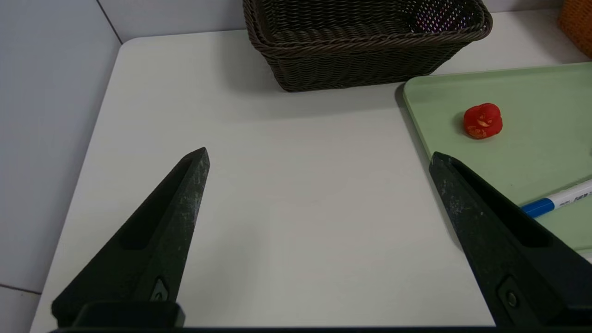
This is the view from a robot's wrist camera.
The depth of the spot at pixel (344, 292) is 11.4 inches.
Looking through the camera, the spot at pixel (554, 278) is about 2.6 inches away.
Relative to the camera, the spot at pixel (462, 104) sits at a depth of 16.4 inches.
